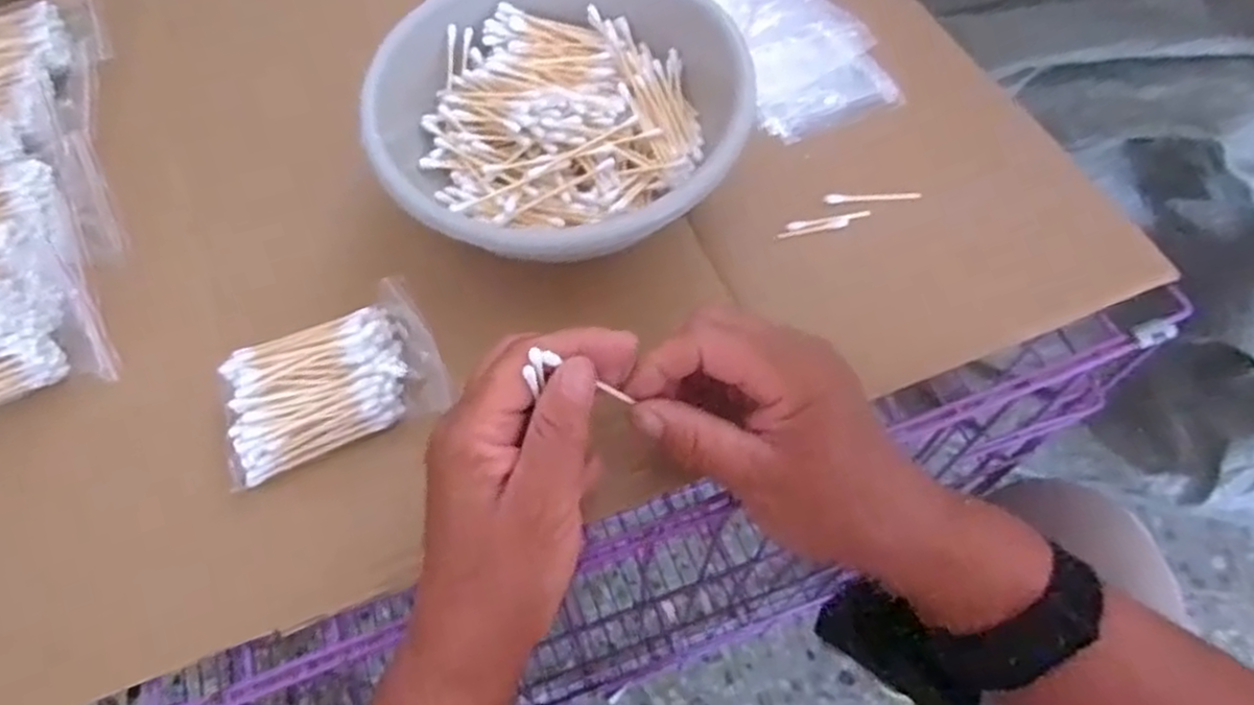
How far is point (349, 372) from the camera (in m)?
0.354
